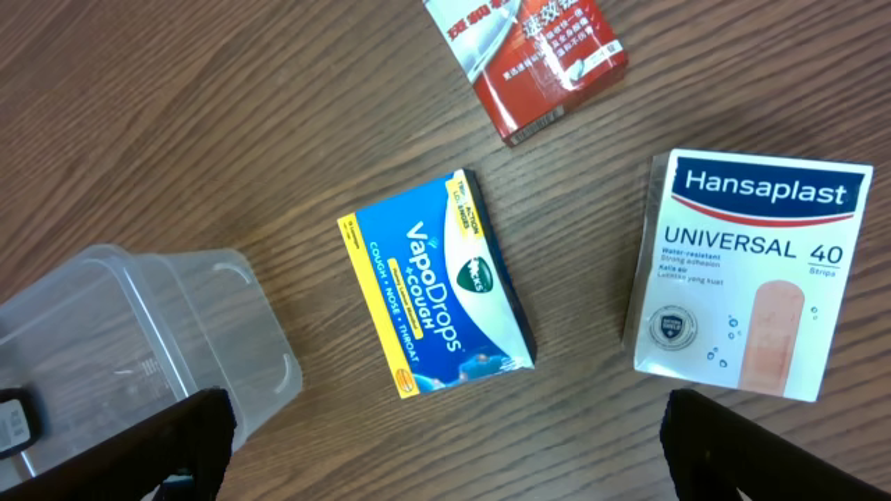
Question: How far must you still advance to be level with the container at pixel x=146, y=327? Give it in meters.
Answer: 0.108 m

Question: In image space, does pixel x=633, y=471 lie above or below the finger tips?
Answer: below

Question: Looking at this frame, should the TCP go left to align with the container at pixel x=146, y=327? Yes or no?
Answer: yes

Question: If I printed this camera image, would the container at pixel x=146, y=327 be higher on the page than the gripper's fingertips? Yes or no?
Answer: yes

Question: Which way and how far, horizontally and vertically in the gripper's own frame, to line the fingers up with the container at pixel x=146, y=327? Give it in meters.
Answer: left by 0.143 m, down by 0.053 m

